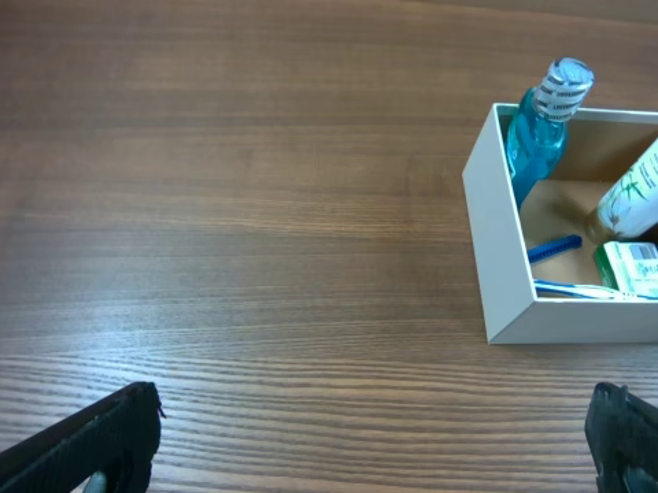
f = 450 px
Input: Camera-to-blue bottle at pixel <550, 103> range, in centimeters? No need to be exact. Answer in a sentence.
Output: The depth of the blue bottle at pixel <550, 103> is 31 cm.
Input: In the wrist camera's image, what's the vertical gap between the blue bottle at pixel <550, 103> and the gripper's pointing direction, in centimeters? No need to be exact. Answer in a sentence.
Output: Seen from the wrist camera, the blue bottle at pixel <550, 103> sits off the gripper axis vertically, at 3 cm up.
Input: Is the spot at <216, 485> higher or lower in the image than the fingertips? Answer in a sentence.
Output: The spot at <216, 485> is lower in the image.
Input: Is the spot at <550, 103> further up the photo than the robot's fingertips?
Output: Yes.
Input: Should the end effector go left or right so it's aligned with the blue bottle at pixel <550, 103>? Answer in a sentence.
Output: The lateral correction needed for the blue bottle at pixel <550, 103> is to the right.
